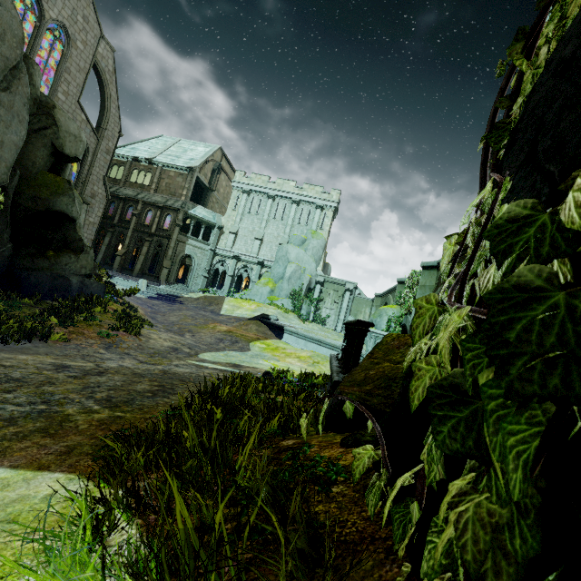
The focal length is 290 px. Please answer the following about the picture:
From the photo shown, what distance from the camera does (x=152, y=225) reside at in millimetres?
34219

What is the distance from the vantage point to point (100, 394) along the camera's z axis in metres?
4.31

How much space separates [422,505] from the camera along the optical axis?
118cm

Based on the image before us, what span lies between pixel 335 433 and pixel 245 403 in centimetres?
158

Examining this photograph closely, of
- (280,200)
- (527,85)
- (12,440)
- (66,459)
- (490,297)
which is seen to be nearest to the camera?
(490,297)

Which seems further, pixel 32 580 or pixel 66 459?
pixel 66 459

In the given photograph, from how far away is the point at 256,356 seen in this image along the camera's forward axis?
11750mm

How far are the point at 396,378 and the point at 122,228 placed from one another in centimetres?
3883

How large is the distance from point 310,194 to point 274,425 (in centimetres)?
3604

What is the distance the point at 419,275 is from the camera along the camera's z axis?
52.1 feet

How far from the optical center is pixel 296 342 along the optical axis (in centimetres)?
1563

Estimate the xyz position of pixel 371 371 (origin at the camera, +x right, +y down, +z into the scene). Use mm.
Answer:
(1001, 1001, 3580)

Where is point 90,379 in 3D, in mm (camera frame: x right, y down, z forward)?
(-3499, 1547, 5078)

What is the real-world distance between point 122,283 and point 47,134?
17.4 meters

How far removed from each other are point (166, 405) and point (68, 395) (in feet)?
4.42

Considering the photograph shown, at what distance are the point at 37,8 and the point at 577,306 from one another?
112 feet

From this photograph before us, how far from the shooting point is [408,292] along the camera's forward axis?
1770 cm

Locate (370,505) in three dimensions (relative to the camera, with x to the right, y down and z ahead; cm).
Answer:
(39, 104, 141)

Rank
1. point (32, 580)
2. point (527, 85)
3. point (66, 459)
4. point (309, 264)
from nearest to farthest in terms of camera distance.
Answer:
point (32, 580)
point (527, 85)
point (66, 459)
point (309, 264)

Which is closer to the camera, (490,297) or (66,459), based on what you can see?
(490,297)

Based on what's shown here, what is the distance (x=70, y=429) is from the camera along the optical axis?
3.01 meters

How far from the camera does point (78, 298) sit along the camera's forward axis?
35.0 ft

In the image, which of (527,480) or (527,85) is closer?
(527,480)
